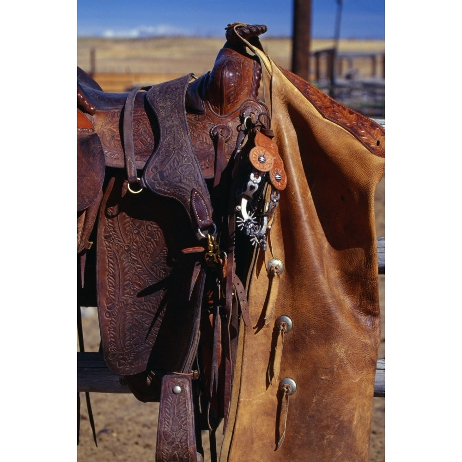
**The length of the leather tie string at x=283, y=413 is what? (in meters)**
0.13 meters

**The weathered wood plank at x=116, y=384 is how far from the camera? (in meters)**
1.92 meters

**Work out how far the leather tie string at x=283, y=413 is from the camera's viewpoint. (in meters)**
1.54 meters

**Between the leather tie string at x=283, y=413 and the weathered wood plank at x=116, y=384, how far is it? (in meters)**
0.55 meters

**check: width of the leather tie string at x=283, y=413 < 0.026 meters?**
yes

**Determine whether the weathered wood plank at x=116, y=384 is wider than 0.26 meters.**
no

